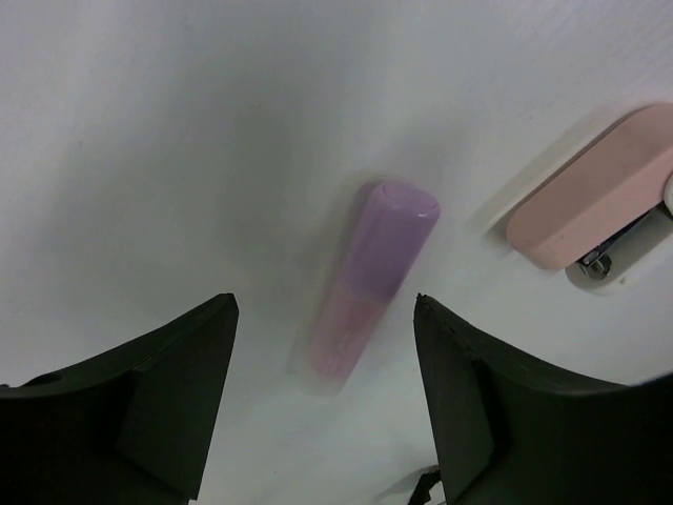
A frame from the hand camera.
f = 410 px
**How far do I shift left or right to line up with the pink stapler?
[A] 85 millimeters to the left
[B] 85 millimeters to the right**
B

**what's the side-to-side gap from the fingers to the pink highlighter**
18 millimeters to the right

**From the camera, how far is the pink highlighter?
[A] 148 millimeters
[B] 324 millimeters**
A

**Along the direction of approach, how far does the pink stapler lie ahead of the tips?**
9 millimeters

